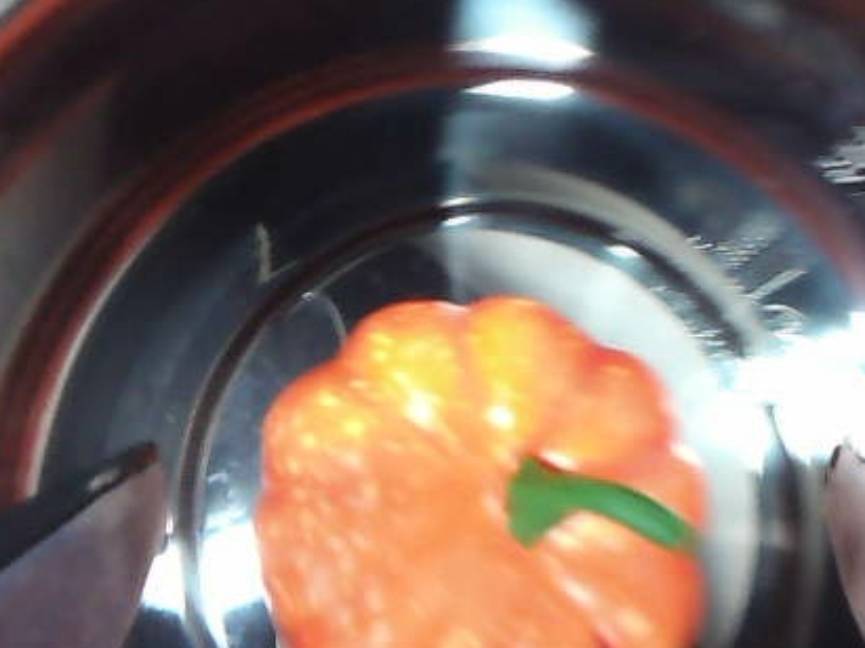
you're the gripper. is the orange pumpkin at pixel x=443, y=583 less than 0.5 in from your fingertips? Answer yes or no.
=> no
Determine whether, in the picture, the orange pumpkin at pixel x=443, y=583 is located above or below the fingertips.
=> below
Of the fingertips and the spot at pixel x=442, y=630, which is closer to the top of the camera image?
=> the fingertips
